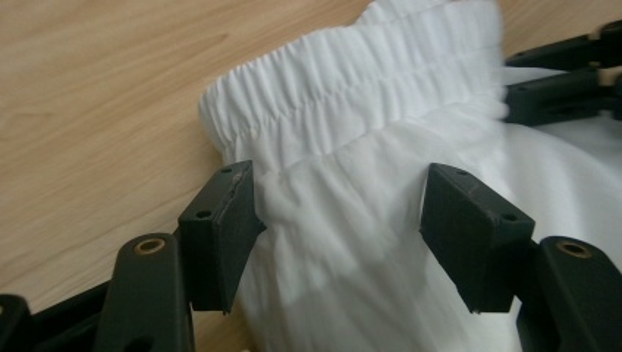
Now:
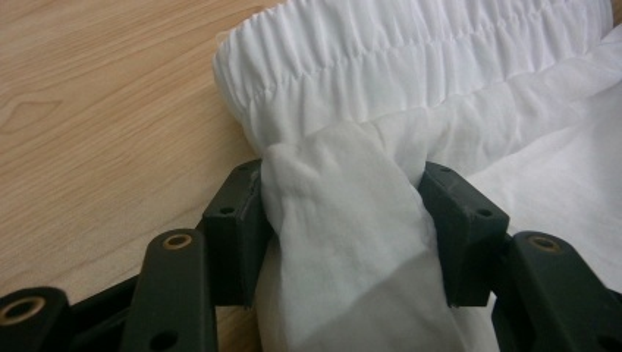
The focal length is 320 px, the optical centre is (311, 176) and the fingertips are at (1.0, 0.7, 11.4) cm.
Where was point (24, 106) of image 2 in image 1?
[19, 117]
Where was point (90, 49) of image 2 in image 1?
[77, 68]
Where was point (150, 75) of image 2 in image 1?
[130, 92]
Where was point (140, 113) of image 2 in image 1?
[121, 124]
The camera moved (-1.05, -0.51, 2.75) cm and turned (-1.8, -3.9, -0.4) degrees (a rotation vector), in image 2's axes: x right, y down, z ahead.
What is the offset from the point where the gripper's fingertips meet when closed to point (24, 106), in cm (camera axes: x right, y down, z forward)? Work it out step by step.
In image 1: (19, 117)
Lens distortion: small
Without the rotation = (19, 117) rotated by (1.8, 3.9, 0.4) degrees = (55, 108)
Parallax in x = 55 − 24 = 31 px
Pixels from centre = 55 − 311 = -256 px
Depth = (focal length × move right − pixels from centre × move ahead) / parallax = (320 × (-1.05) − (-256) × 2.75) / 31 = (-336 − (-704)) / 31 = 368 / 31 = 11.9 cm
Right of the camera = (x − centre x) × depth / focal length = (24 − 311) × 11.9 / 320 = -10.7 cm
Down from the camera = (y − centre y) × depth / focal length = (106 − 176) × 11.9 / 320 = -2.6 cm
From the fingertips = (right, down, depth) − fingertips = (-10.7, -2.6, 11.9) − (1.0, 0.7, 11.4) = (-11.7, -3.3, 0.5) cm
Between the fingers? no
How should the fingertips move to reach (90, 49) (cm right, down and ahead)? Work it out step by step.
In image 1: (77, 68)
Lens distortion: small
Without the rotation = (77, 68) rotated by (1.8, 3.9, 0.4) degrees = (107, 60)
Parallax in x = 107 − 90 = 17 px
Pixels from centre = 107 − 311 = -204 px
Depth = (focal length × move right − pixels from centre × move ahead) / parallax = (320 × (-1.05) − (-204) × 2.75) / 17 = (-336 − (-561)) / 17 = 225 / 17 = 13.2 cm
Right of the camera = (x − centre x) × depth / focal length = (90 − 311) × 13.2 / 320 = -9.1 cm
Down from the camera = (y − centre y) × depth / focal length = (49 − 176) × 13.2 / 320 = -5.2 cm
From the fingertips = (right, down, depth) − fingertips = (-9.1, -5.2, 13.2) − (1.0, 0.7, 11.4) = (-10.1, -5.9, 1.8) cm
Between the fingers? no
